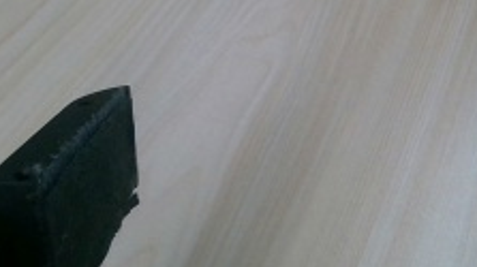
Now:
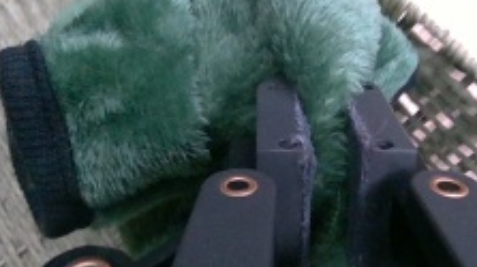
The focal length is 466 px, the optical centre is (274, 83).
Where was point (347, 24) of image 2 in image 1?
out of view
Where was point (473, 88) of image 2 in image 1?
out of view
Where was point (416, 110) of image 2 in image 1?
out of view
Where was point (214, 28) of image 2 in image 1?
out of view
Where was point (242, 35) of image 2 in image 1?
out of view
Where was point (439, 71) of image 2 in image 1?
out of view
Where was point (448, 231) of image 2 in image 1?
on the gripper
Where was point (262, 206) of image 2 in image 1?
on the gripper
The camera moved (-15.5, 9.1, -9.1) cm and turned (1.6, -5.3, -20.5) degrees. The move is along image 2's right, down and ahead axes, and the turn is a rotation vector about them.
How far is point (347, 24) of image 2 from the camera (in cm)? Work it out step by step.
Match in image 1: out of view, so can't triangulate
Depth by eye ≈ 11.0 cm
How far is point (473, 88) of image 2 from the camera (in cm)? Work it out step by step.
Match in image 1: out of view, so can't triangulate
Depth by eye ≈ 16.5 cm
